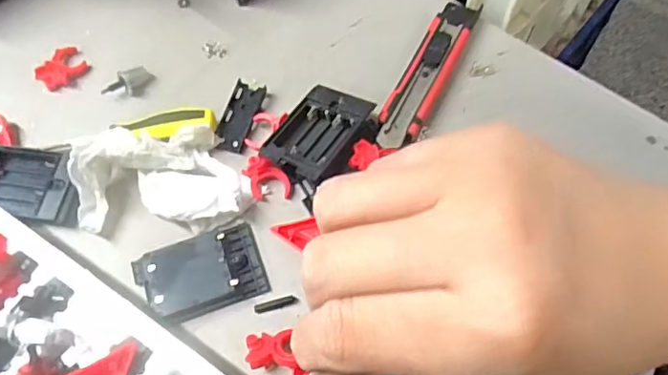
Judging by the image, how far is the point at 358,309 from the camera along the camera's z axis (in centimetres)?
13.7

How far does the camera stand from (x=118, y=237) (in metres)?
0.396

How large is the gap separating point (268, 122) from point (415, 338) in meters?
0.322

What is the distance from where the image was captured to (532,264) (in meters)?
0.124

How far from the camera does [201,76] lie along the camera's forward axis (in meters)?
0.469

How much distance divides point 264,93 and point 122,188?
13.0 centimetres

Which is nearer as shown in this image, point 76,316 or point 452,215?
point 452,215

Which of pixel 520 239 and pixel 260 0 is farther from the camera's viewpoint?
pixel 260 0

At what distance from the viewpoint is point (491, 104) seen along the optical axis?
0.444 meters

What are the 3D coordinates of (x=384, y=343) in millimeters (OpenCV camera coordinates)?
(12, 38, 132)

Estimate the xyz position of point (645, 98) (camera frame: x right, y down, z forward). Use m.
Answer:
(0.752, -0.214, 1.296)

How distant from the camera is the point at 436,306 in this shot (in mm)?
128

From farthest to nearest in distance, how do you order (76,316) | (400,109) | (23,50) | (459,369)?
(23,50) → (400,109) → (76,316) → (459,369)

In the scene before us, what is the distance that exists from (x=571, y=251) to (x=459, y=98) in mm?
337

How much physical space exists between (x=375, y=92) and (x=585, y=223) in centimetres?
32.1

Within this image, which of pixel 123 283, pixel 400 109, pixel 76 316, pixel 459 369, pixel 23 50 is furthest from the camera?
pixel 23 50

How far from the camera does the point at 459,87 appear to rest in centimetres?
45.4

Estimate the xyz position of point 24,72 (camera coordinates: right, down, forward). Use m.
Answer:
(-0.258, -0.096, 0.474)

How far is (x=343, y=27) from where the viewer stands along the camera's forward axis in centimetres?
48.3

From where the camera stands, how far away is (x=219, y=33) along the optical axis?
486mm

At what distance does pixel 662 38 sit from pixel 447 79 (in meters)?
1.144

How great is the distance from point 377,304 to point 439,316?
0.016m

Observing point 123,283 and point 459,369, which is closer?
point 459,369
